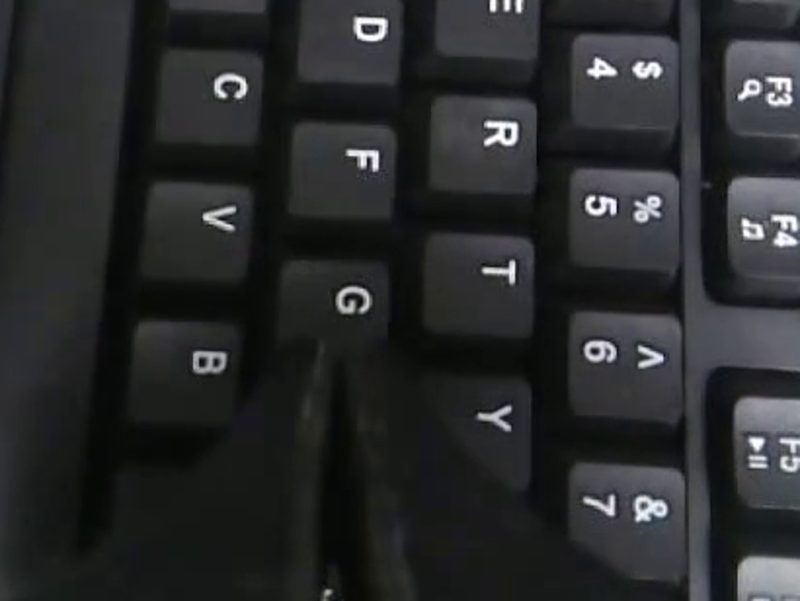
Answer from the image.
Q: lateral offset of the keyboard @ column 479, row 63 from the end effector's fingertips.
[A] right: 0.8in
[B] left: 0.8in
A
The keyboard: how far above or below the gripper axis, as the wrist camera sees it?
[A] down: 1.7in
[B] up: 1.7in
B
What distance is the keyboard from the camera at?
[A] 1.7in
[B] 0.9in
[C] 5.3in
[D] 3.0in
C
